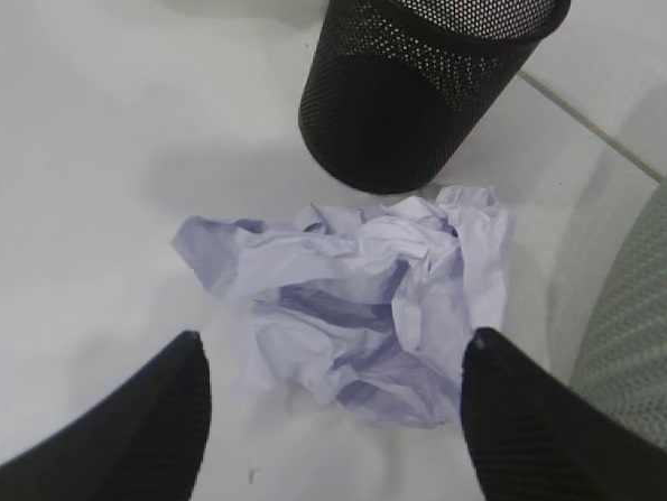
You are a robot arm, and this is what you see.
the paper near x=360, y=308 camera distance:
7.9 in.
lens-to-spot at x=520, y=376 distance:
3.7 in.
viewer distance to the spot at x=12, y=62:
9.8 in.
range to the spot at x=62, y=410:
7.7 in.
